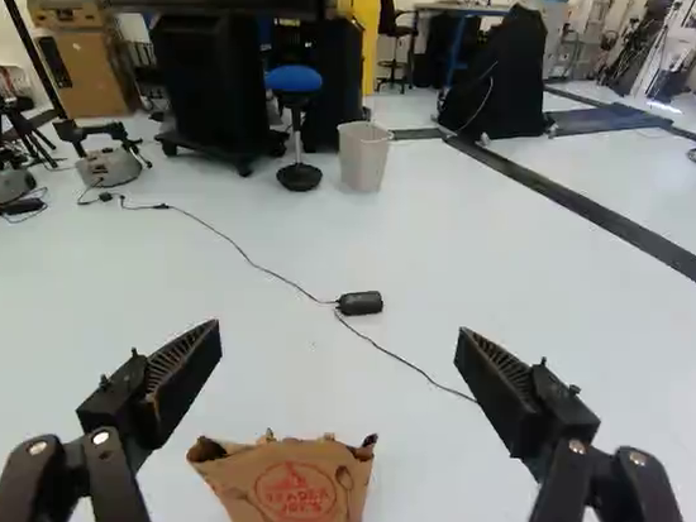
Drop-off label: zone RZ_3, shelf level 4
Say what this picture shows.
A robot's two dark gripper fingers reach over a pale floor in a cluttered workspace, with a brown paper item between them and a cord running across the floor.
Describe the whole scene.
A large, glossy pale floor stretches out in front of a gripper, with a crumpled brown paper bag at the bottom and a black power adapter on a cord in the middle. Further back are a blue-topped stool, a light-coloured bin, dark wheeled equipment and something draped in black cloth. Dark strips run across the floor on the right, and more equipment fills the background.
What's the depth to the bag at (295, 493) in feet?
2.1 ft
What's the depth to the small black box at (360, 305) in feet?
4.2 ft
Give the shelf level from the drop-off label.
The shelf level is 4.
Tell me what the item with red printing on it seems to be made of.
It seems to be made of brown paper.
